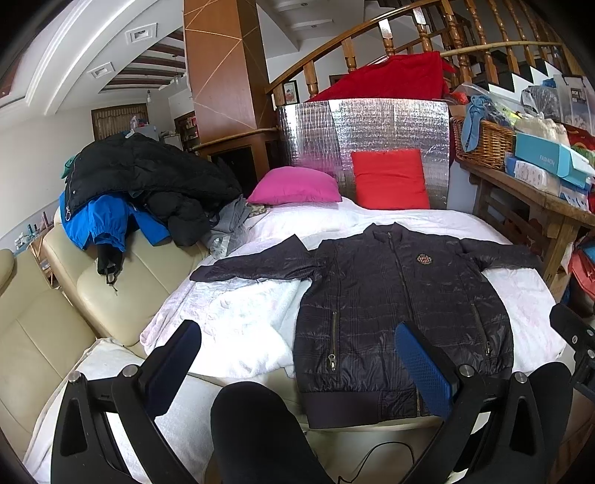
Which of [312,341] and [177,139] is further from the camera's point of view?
[177,139]

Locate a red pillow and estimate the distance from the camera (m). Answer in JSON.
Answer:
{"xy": [391, 179], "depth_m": 1.084}

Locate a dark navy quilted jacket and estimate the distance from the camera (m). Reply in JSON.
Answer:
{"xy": [391, 309], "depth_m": 0.453}

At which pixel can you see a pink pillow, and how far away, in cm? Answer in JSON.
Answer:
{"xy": [294, 186], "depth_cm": 92.9}

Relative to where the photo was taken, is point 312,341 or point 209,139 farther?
point 209,139

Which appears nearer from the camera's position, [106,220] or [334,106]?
[106,220]

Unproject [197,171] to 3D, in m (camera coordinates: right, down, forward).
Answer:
(-0.385, -0.327, 0.784)

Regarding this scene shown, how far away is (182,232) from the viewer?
2.358ft

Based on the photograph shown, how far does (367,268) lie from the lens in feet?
1.99

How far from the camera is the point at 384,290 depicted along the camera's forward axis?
513 millimetres

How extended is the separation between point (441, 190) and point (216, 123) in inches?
54.05

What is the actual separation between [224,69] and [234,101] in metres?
0.22

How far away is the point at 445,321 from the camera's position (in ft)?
1.27

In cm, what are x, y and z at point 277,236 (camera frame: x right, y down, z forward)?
(-8.1, -8.1, 95.7)

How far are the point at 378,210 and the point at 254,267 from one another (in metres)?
0.65

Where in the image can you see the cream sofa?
[56,317]

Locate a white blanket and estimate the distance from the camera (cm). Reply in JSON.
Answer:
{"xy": [238, 320], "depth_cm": 54.3}

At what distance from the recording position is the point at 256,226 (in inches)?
38.92

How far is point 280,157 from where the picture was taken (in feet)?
4.28

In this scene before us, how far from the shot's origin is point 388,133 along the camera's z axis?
1087 millimetres

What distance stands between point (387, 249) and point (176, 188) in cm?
72.2

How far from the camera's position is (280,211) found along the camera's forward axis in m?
0.99
